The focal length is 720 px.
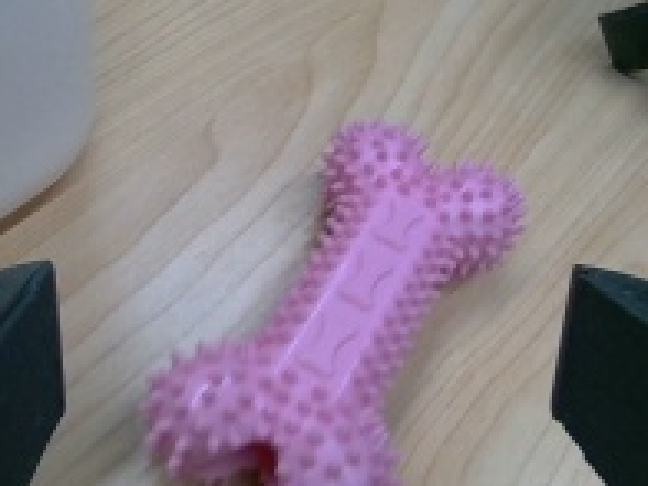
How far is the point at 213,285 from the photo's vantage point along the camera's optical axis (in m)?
0.195

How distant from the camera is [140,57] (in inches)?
9.67

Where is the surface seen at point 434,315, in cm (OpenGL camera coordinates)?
(3.0, -2.0, -20.3)

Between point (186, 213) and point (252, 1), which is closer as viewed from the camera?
point (186, 213)

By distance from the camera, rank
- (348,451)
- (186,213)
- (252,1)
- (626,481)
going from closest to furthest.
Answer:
(626,481) < (348,451) < (186,213) < (252,1)

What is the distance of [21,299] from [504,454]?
0.435ft

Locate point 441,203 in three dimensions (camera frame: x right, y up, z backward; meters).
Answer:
(0.029, 0.010, -0.191)

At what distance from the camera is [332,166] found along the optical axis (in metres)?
0.200

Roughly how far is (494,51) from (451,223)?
0.120 m

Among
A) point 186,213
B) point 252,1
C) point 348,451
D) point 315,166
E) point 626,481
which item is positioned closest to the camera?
point 626,481

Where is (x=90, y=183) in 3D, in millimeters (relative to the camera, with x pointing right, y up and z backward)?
(-70, 18, -208)

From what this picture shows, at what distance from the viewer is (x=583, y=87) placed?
11.00 inches

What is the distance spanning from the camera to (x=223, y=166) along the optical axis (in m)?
0.222

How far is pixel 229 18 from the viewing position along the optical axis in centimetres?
26.8

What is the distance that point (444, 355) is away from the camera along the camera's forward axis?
195mm

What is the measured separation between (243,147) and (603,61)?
6.01 inches

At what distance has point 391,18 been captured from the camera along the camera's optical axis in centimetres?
28.5

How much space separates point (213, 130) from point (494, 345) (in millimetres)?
108

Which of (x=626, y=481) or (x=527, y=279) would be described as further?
(x=527, y=279)

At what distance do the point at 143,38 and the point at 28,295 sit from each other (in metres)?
0.184

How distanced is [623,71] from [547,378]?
0.465 feet

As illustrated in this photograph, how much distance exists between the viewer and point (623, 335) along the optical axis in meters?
0.090

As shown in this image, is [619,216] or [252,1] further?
[252,1]
